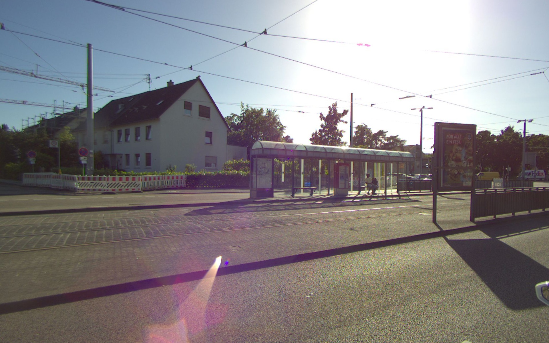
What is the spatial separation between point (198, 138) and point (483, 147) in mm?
82276

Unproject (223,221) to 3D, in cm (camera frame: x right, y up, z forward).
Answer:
(-152, -132, 801)

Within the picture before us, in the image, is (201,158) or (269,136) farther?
(269,136)

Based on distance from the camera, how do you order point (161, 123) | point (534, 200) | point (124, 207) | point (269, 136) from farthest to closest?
1. point (269, 136)
2. point (161, 123)
3. point (534, 200)
4. point (124, 207)

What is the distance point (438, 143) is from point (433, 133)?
11.9 inches

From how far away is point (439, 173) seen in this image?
27.6ft

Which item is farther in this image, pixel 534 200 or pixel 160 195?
pixel 160 195

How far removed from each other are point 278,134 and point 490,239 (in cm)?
5139

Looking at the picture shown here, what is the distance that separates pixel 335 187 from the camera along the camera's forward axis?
17.9 meters

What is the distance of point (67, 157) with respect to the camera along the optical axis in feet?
147

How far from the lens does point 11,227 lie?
6875 mm

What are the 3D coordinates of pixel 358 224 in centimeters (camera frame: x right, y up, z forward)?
(221, -131, 758)

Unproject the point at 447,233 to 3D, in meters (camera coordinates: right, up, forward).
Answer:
(4.33, -1.45, 7.12)

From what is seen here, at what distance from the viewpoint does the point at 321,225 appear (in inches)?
286

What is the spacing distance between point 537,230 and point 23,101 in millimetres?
106721

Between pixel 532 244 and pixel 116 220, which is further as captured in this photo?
pixel 116 220

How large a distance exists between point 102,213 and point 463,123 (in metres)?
11.9

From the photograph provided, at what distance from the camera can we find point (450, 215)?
9.42 m

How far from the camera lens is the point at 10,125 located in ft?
115

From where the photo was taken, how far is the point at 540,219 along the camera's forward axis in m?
9.71

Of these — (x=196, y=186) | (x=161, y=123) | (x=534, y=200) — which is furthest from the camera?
(x=161, y=123)

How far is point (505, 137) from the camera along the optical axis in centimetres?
7679

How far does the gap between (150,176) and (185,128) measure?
445 inches
